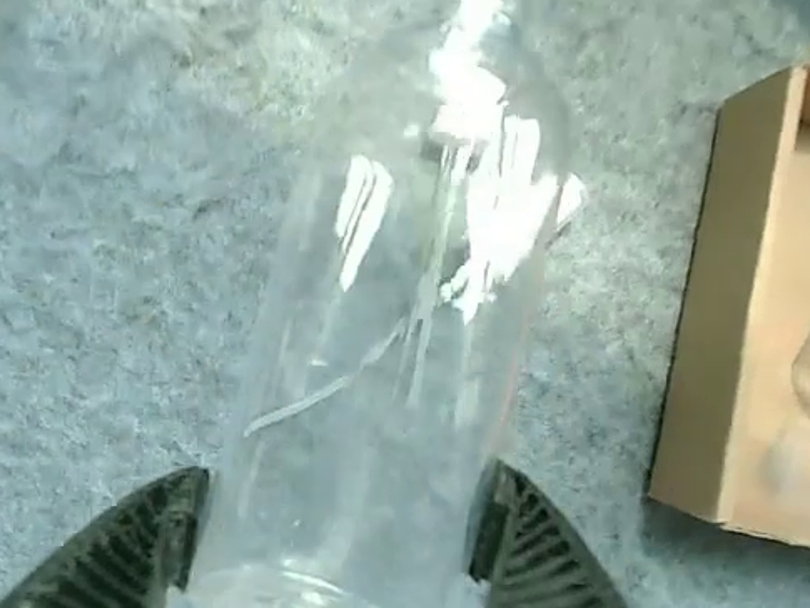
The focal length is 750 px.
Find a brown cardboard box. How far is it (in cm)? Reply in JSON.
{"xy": [735, 428], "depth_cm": 23.9}
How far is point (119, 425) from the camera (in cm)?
26.8
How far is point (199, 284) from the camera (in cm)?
26.9
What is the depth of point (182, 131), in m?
0.269
